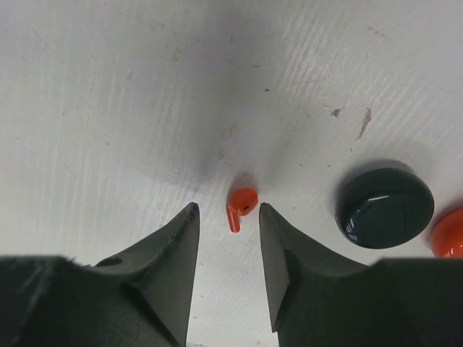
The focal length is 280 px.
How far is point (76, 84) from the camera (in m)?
0.129
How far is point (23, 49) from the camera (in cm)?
12.2
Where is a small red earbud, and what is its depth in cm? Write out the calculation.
Location: (243, 200)
Endpoints: (228, 221), (251, 188)
Span in the image = sqrt((251 - 228)^2 + (221 - 188)^2) = 40 px
Actual span ≈ 2.4 cm
Distance = focal length * actual span / span in the image = 280 * 2.4 / 40 = 16.8 cm
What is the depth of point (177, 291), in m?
0.087
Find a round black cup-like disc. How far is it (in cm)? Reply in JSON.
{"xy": [385, 206], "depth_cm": 14.1}
